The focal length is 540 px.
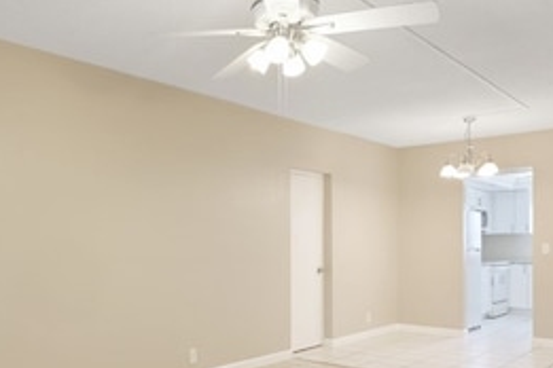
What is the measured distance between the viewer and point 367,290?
739 cm

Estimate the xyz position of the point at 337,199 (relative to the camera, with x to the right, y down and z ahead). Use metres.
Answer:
(0.69, 0.24, 6.92)

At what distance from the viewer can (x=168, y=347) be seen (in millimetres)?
4484

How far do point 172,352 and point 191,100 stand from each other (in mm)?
2293

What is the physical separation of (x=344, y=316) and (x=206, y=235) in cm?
266

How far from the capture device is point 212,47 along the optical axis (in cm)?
391

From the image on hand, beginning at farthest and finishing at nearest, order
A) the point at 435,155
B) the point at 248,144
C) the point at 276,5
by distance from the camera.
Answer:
1. the point at 435,155
2. the point at 248,144
3. the point at 276,5

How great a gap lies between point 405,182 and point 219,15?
540cm

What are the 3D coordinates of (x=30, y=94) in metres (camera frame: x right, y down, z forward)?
(-1.76, -0.63, 3.68)

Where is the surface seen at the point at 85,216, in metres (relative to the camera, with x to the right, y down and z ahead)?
(-1.48, 0.26, 3.92)

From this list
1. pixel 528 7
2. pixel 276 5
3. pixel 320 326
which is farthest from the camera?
pixel 320 326

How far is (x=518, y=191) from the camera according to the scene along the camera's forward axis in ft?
35.6

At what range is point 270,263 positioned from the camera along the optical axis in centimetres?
578

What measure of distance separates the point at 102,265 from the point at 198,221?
114cm

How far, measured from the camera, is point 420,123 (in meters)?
6.66

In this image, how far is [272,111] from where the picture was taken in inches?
232

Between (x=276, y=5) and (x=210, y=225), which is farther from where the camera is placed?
(x=210, y=225)

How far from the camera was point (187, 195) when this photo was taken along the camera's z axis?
15.9 ft

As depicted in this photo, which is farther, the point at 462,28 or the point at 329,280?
the point at 329,280

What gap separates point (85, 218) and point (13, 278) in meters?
0.72

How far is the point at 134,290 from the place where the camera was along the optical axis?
13.9ft

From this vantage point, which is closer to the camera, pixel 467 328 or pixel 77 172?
pixel 77 172

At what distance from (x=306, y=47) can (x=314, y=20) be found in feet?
0.60
